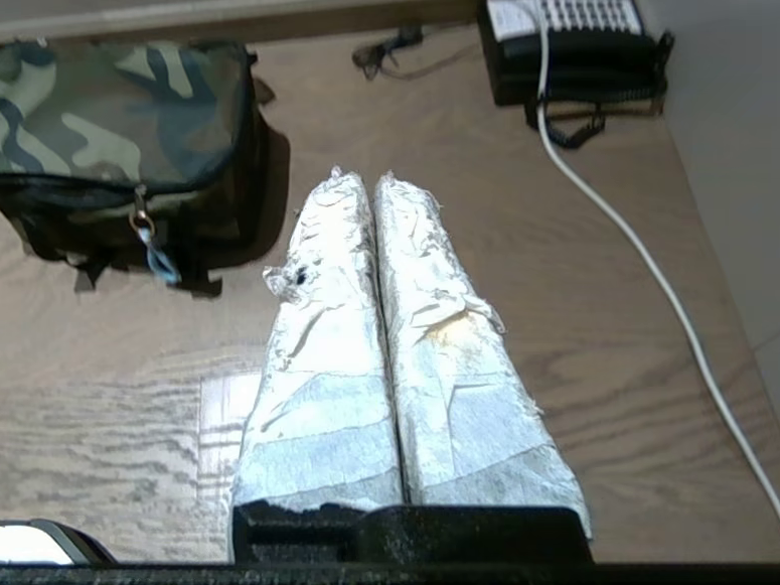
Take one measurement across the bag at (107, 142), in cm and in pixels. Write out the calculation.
Real size ≈ 26.6 cm
Edges: (106, 266), (108, 44)
Size in the image = √((108 − 106)² + (266 − 44)²) = 222 px
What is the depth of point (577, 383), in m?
0.694
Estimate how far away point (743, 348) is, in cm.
69.3
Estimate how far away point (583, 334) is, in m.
0.716
